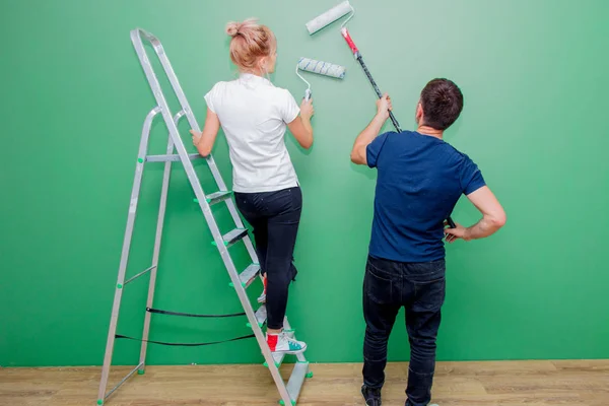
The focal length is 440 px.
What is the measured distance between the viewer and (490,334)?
2082 mm

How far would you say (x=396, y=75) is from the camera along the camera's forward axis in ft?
6.17

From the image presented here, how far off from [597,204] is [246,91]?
1.63m

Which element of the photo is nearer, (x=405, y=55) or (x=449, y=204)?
(x=449, y=204)

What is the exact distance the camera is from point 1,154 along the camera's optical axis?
2.02 m

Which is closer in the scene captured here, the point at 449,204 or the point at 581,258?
the point at 449,204

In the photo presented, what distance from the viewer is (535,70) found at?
6.14 ft

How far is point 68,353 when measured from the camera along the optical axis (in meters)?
2.17

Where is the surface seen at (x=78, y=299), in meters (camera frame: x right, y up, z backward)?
(-1.10, -0.47, -2.12)

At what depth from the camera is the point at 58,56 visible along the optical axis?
6.33ft

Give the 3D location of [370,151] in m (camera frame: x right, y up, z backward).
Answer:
(0.23, 0.18, -1.54)

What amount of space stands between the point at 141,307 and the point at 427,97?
162 centimetres

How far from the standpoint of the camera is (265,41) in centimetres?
152

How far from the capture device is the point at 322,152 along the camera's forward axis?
195 cm

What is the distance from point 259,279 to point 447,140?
107 centimetres

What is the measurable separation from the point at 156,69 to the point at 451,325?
1796 mm

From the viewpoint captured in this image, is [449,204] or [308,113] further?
[308,113]

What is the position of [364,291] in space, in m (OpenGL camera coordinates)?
(0.23, -0.34, -1.66)

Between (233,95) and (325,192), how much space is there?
64 cm

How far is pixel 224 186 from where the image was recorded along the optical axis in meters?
1.88

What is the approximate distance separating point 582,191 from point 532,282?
18.4 inches
